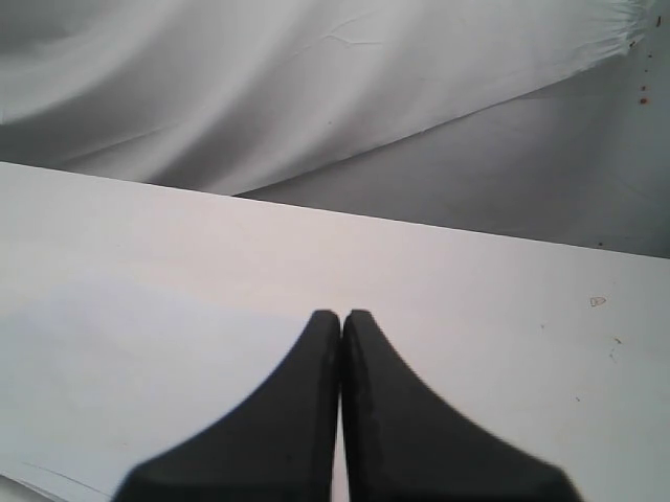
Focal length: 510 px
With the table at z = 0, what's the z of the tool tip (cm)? 22.0
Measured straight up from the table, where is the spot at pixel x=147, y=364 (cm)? 0.0
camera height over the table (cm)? 30.0
